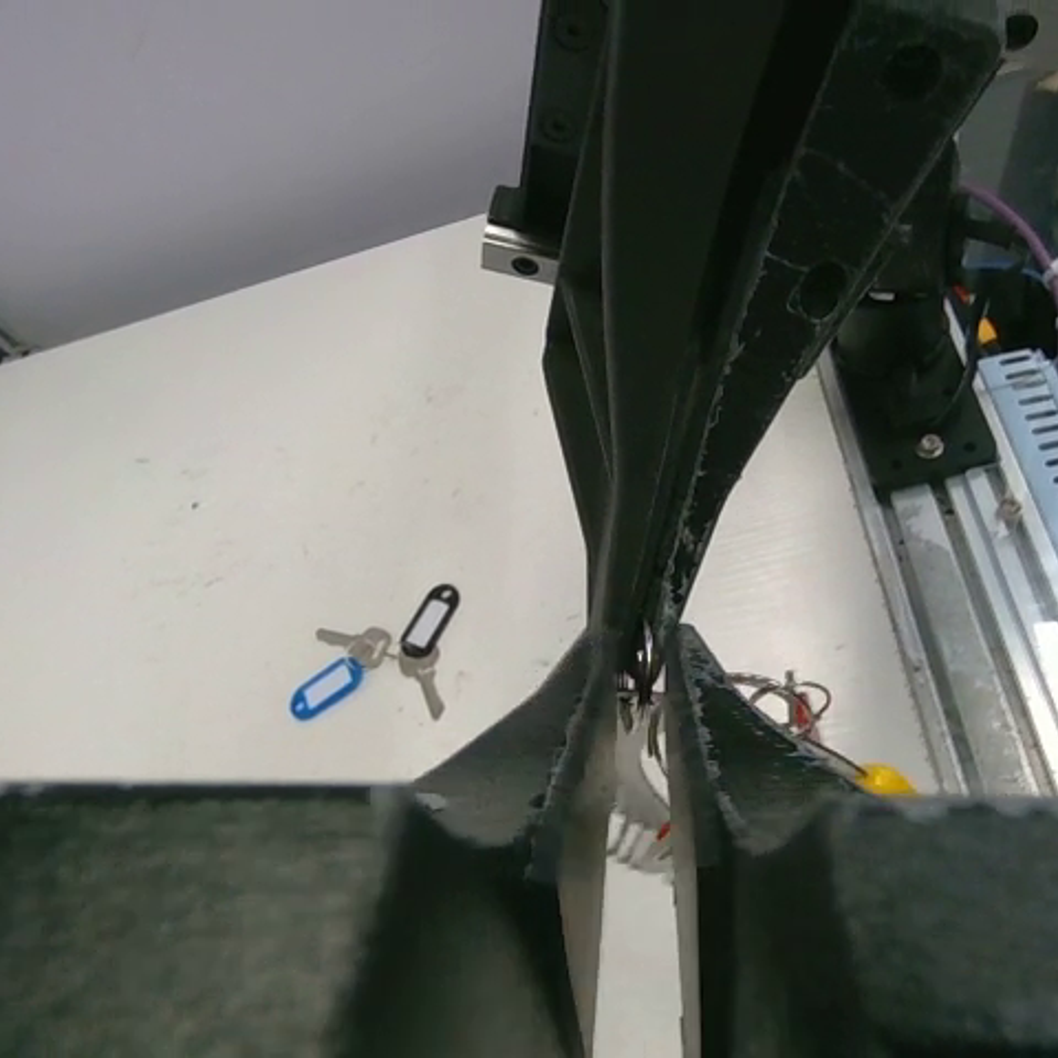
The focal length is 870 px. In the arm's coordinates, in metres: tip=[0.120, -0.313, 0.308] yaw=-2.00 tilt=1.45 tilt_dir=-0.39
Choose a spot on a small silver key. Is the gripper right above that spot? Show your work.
Small silver key: pixel (415, 666)
Where the gripper would land: (824, 912)
Offset right in the picture ≈ -0.219 m
Offset up in the picture ≈ 0.137 m
Picture right, in the arm's axes = (cos(yaw), sin(yaw)) = (cos(-2.00), sin(-2.00)) = (-0.416, -0.909)
Picture up, in the arm's axes = (-sin(yaw), cos(yaw)) = (0.909, -0.416)
Move = offset right × picture right + offset up × picture up = -0.219 × (-0.416, -0.909) + 0.137 × (0.909, -0.416) = (0.216, 0.142) m
Target = tip + move = (0.120, -0.313) + (0.216, 0.142) = (0.336, -0.171) m
Length of the move = √(0.216² + 0.142²) = 0.258 m
Lined up (within 0.02 m)? 0.258 ≥ 0.02, so no
